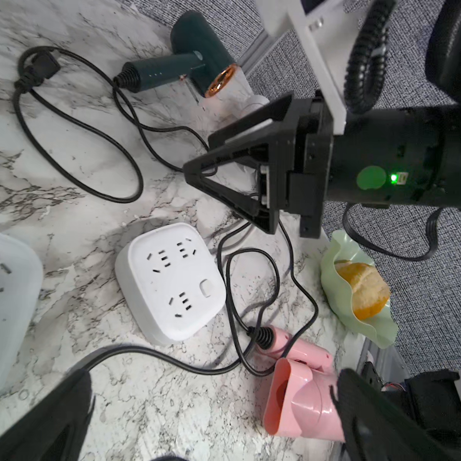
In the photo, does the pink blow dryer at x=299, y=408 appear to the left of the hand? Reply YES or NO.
NO
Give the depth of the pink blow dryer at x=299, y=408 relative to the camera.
It's roughly 25.9cm from the lens.
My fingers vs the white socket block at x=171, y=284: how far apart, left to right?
I'd say 3.3cm left.
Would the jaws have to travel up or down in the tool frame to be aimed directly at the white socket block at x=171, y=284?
It's down in the gripper's frame.
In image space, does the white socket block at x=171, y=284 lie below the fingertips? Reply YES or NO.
NO.
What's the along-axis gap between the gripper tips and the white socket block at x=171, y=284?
12.5cm ahead.
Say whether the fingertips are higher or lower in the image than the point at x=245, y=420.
In the image, the fingertips appear higher than the point at x=245, y=420.
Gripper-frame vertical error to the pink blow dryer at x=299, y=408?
It's 17.5cm down.
